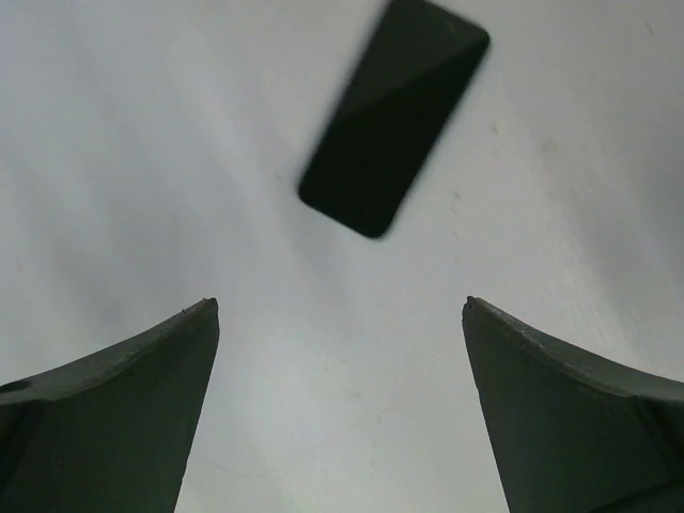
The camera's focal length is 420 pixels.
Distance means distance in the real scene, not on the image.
1. Straight-line distance, pixel (400, 150) to pixel (522, 267)? Round it.
~11 centimetres.
2. Estimate the distance that separates pixel (444, 78) and pixel (432, 259). Round it.
~11 centimetres.
3. I'd like the distance from the camera to pixel (444, 78). Round it.
~25 centimetres.
4. How far away does pixel (522, 267) sit from the point where this was shot? Round it.
~27 centimetres.
